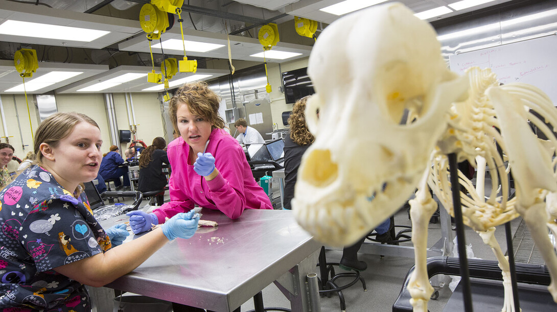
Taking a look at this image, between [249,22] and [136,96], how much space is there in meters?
5.68

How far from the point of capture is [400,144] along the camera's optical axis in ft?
1.76

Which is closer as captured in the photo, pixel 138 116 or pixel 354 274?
pixel 354 274

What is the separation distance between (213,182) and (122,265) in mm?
540

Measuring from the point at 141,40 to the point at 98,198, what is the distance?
3.49 m

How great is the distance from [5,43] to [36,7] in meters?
3.53

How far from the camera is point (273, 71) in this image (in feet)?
30.4

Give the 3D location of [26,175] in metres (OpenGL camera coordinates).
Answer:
(-0.89, -0.07, -1.28)

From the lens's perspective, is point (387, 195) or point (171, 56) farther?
point (171, 56)

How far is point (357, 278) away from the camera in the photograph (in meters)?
2.68

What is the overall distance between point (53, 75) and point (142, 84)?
2.19 meters

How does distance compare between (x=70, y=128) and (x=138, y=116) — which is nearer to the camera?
(x=70, y=128)

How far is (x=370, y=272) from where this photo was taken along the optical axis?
2.96 metres

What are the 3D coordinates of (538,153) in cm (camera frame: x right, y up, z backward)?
(54, 0, -75)

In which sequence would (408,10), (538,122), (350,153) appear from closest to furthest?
1. (350,153)
2. (408,10)
3. (538,122)

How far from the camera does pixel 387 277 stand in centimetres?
283

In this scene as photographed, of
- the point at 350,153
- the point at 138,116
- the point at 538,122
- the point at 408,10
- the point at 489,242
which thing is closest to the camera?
the point at 350,153

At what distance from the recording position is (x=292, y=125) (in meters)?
2.92

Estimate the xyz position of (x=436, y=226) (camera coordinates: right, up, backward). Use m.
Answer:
(1.73, -0.78, -3.97)

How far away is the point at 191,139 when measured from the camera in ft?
5.93

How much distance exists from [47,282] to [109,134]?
9.99m

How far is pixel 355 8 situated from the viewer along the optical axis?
532cm

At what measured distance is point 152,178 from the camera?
4941 millimetres
